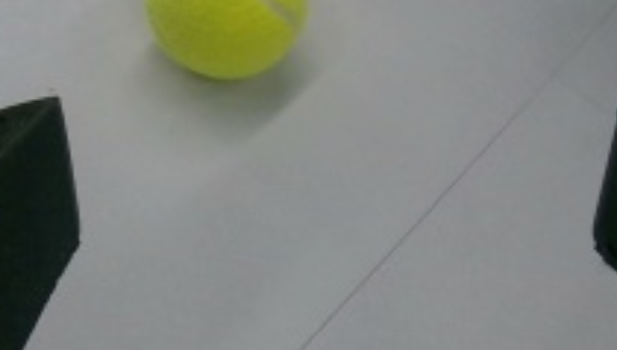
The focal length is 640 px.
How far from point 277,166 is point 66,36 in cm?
11.4

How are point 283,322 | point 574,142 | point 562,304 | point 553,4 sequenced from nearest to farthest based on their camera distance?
point 283,322 < point 562,304 < point 574,142 < point 553,4

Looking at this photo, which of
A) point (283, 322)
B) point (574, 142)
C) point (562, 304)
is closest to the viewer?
point (283, 322)

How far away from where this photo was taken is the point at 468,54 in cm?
32.0

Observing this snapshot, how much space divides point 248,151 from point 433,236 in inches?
3.30

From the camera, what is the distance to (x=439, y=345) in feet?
0.77

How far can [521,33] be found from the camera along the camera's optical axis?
0.33 metres

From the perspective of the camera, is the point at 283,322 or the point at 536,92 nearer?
the point at 283,322

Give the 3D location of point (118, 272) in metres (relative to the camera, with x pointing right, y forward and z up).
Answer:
(-0.069, 0.230, -0.035)

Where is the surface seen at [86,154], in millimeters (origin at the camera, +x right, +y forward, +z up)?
(-89, 254, 8)

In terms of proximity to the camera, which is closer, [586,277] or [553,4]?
[586,277]

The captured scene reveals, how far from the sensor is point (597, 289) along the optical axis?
0.26 m

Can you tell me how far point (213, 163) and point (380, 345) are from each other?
9.8cm

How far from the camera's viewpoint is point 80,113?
264 millimetres

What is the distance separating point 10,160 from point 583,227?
0.25 metres

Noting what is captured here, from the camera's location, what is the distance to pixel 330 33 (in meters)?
0.31

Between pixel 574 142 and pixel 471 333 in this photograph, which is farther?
pixel 574 142

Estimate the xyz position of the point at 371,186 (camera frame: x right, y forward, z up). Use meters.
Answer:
(0.026, 0.268, -0.005)

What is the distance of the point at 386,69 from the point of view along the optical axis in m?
0.30

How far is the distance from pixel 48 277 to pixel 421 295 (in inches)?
6.93

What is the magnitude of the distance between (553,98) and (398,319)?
0.479 feet

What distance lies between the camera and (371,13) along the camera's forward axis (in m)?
0.32

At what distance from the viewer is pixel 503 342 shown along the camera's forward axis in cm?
24.0
